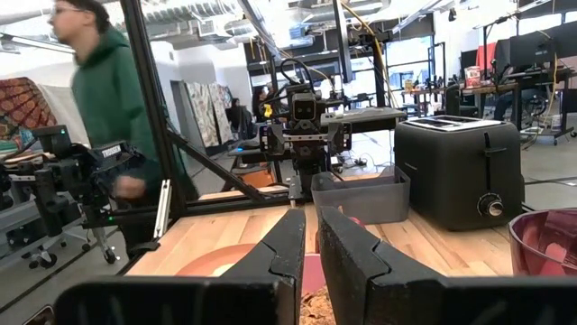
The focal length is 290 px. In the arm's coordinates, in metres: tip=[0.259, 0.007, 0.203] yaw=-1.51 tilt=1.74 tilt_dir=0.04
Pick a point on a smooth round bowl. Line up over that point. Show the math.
Smooth round bowl: at (542, 229)
Where the gripper would land: below the picture
Offset right in the picture ≈ 0.262 m
Offset up in the picture ≈ 0.203 m
Picture right, in the arm's axes = (cos(yaw), sin(yaw)) = (cos(-1.51), sin(-1.51)) = (0.061, -0.998)
Picture up, in the arm's axes = (-sin(yaw), cos(yaw)) = (0.998, 0.061)
Move = offset right × picture right + offset up × picture up = 0.262 × (0.061, -0.998) + 0.203 × (0.998, 0.061) = (0.219, -0.249) m
Goal = tip + move = (0.259, 0.007) + (0.219, -0.249) = (0.478, -0.242) m
Distance to move = √(0.219² + (-0.249)²) = 0.332 m
Already lined up (within 0.02 m)? 0.332 ≥ 0.02, so no
